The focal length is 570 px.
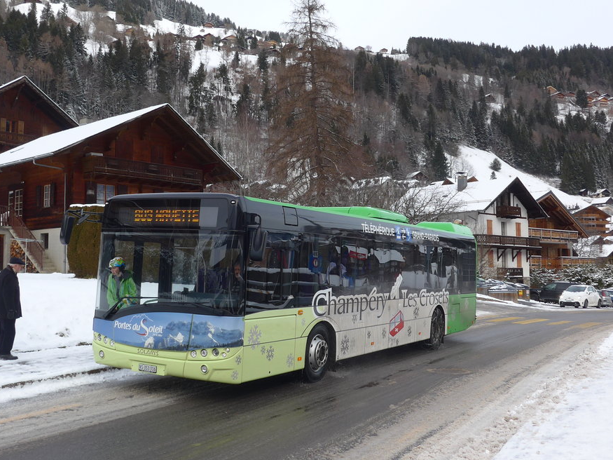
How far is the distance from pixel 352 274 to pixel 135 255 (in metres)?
3.80

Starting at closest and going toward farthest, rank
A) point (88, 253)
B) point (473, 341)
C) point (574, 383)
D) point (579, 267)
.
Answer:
point (574, 383), point (473, 341), point (88, 253), point (579, 267)

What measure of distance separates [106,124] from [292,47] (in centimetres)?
1176

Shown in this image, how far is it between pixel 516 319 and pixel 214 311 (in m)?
19.8

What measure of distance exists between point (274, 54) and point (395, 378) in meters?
23.4

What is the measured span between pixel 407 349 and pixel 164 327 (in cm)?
764

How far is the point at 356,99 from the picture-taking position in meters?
31.7

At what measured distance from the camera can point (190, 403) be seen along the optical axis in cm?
770

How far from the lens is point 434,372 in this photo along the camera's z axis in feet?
34.6

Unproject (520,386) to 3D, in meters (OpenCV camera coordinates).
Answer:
(3.39, 2.47, 9.40)

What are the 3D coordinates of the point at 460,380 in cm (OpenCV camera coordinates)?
(257, 252, 985)

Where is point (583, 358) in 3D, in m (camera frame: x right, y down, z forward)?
(5.75, 2.67, 12.39)

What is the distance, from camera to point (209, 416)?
7.06 m

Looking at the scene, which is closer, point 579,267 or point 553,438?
point 553,438

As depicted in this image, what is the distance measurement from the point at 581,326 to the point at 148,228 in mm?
18366

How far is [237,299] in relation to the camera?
7.44 meters

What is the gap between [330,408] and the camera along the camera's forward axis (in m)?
7.65

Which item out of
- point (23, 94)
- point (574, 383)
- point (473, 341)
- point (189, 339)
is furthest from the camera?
point (23, 94)

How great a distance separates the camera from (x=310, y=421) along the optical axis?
6992mm

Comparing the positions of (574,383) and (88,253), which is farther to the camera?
(88,253)

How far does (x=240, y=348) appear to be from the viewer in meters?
7.42

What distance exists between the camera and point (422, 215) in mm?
34534
